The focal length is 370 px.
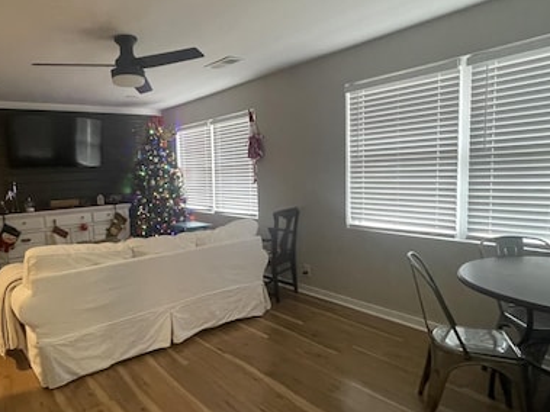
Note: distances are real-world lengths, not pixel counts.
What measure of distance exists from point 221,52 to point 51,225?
3.60m

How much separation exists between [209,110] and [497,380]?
4411mm

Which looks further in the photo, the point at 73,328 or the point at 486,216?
the point at 486,216

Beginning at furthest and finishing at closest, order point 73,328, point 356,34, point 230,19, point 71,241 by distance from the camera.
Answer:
point 71,241 → point 356,34 → point 230,19 → point 73,328

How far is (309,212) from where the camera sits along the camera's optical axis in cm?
419

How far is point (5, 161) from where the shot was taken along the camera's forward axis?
4.79 metres

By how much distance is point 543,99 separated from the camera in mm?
2815

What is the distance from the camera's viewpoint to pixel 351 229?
151 inches

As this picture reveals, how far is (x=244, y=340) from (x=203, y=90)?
3.45 meters

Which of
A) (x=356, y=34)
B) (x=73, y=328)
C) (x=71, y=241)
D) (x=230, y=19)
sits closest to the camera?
(x=73, y=328)

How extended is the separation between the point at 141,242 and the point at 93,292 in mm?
532

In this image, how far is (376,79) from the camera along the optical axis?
3527 millimetres

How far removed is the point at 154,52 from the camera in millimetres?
3246

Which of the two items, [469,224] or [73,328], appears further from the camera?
[469,224]

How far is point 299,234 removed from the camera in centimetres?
432

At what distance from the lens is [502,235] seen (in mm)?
3036

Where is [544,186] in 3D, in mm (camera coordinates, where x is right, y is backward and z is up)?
(1767, -2852, 133)

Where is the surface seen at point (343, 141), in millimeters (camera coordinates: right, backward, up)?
(625, -3848, 644)

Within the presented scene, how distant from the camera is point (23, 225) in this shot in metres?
4.70

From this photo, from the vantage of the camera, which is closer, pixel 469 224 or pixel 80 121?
pixel 469 224

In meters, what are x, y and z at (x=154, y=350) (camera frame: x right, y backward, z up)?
(-0.97, -2.78, -1.14)

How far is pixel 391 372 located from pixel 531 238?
1331mm

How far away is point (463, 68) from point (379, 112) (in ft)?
2.35
